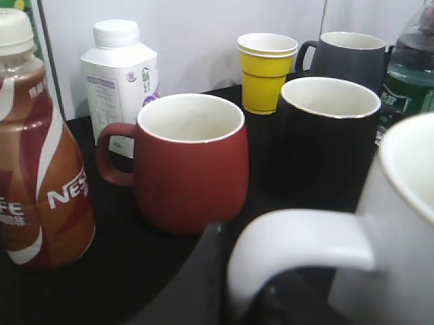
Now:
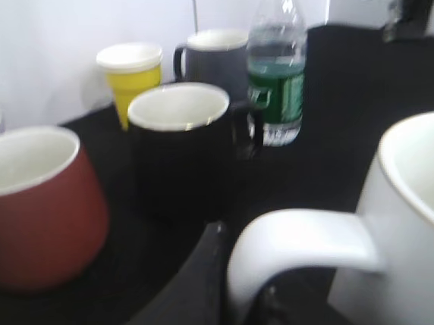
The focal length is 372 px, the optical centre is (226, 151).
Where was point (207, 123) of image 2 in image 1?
[357, 116]
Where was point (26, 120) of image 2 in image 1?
[162, 87]
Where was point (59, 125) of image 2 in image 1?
hidden
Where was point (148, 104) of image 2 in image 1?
[294, 90]
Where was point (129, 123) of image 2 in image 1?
[279, 104]
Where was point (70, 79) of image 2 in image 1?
[205, 58]
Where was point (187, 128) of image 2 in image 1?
[338, 117]
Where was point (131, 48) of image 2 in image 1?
[267, 38]
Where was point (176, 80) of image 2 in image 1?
[295, 74]
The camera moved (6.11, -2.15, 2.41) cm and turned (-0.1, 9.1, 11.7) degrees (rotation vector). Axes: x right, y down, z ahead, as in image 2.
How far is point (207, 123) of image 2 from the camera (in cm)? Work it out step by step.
Match in image 1: (357, 116)
Lens distortion: small
Corrected for the turn = (357, 116) rotated by (0.1, -9.1, -11.7) degrees = (285, 98)
Shift in x = 285 - 207 = 78 px
Pixels from centre = 285 - 226 = 59 px
Depth = (focal length * move right - pixels from centre * move ahead) / shift = (372 * 6.11 - 59 * 2.41) / 78 = (2272.92 - 142.19) / 78 = 2130.73 / 78 = 27.3 cm
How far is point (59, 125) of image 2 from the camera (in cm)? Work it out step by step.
Match in image 1: hidden, so can't triangulate
Estimated depth ~ 47.0 cm
